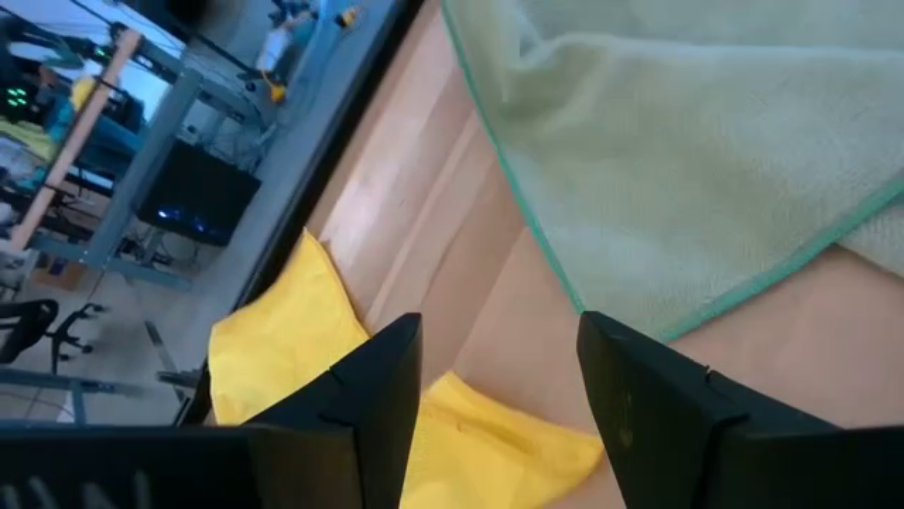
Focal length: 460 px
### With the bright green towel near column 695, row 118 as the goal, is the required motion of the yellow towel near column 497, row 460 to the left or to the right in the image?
right

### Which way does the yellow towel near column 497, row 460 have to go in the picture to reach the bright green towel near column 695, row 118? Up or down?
up

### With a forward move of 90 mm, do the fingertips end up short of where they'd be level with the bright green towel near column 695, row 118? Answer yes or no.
yes

